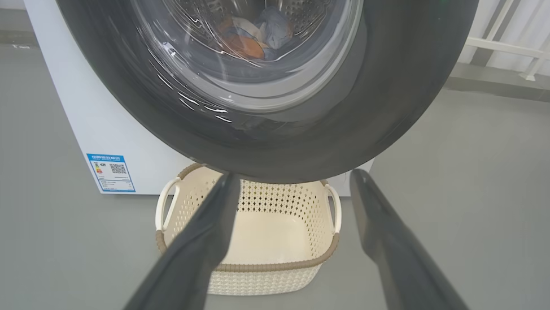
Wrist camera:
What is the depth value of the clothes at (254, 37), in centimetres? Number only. 51.6
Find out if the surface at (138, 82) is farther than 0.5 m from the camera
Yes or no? No.
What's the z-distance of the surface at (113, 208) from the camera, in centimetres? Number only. 61.1
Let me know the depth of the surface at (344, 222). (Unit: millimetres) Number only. 623
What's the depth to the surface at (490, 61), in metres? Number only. 1.295
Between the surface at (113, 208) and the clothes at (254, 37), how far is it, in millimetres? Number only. 455
